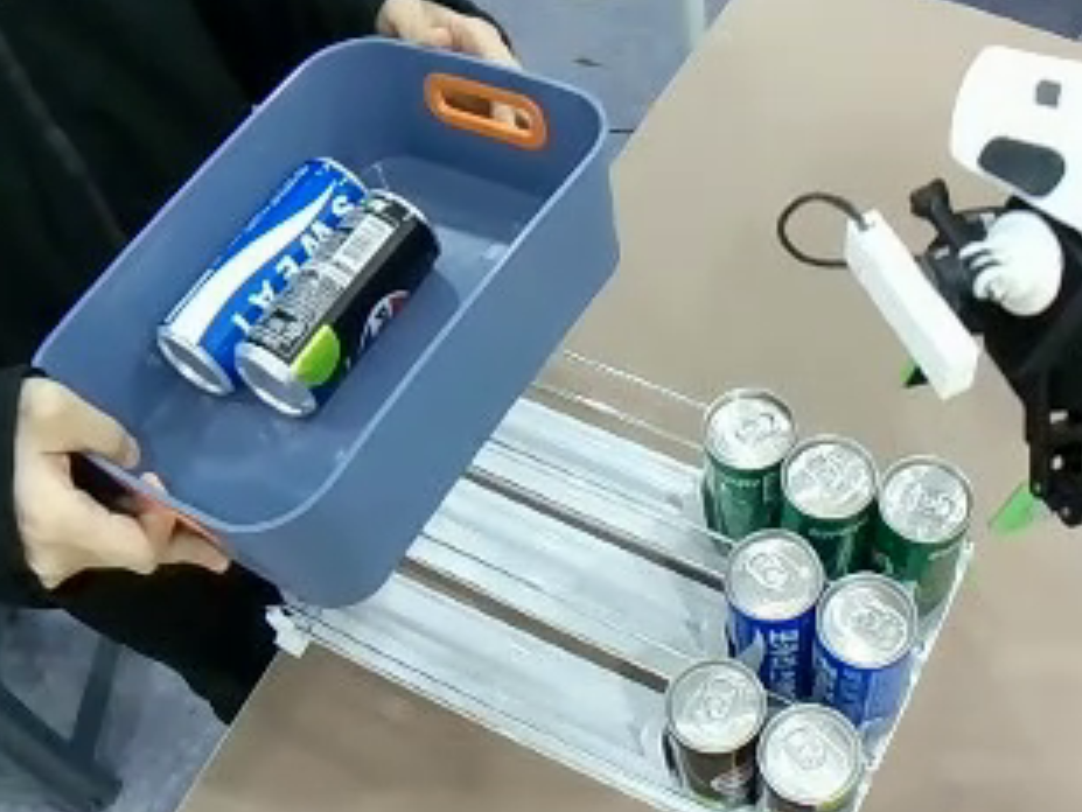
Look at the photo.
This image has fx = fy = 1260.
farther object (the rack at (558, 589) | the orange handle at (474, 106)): The rack
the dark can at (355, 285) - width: 0.048m
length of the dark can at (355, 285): 0.124m
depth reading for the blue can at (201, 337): 0.584m
